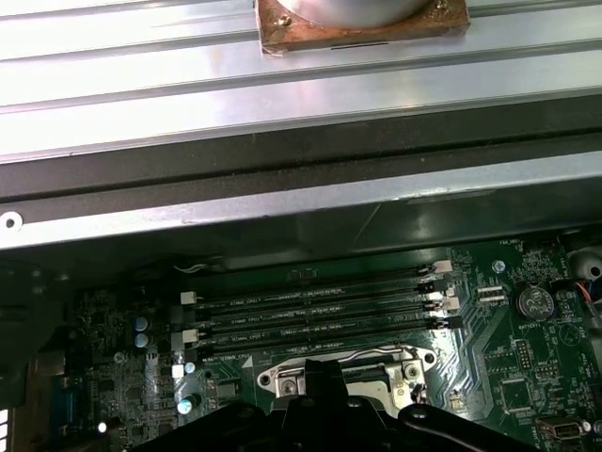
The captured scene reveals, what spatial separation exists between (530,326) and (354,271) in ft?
0.35

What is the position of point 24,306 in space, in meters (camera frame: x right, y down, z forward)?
(-0.114, 0.031, 0.152)

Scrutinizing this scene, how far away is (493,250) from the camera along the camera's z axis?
8.90 inches

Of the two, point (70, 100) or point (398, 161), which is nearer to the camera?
point (398, 161)

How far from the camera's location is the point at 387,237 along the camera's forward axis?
191 mm

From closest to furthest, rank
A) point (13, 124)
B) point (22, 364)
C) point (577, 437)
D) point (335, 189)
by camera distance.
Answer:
point (335, 189)
point (22, 364)
point (577, 437)
point (13, 124)

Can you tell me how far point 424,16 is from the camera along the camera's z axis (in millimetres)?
274

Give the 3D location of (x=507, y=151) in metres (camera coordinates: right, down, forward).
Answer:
(0.045, -0.017, 0.080)

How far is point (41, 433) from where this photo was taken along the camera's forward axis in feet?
0.62

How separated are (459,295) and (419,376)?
53 mm

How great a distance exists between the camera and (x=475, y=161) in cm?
8.0

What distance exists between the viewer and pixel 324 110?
0.27 meters

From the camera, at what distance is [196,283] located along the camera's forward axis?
222 mm

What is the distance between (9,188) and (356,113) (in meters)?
0.23

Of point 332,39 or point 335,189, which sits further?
point 332,39

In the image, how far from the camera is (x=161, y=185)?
7.9 cm

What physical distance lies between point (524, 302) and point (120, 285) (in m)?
0.24

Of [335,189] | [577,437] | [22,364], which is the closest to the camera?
[335,189]

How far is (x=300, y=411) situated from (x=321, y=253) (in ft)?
0.37

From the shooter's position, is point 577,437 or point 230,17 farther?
point 230,17

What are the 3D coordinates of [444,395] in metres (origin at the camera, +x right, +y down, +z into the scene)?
(0.080, 0.093, 0.207)

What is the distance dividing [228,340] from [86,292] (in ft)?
0.30

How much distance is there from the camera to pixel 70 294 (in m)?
0.18
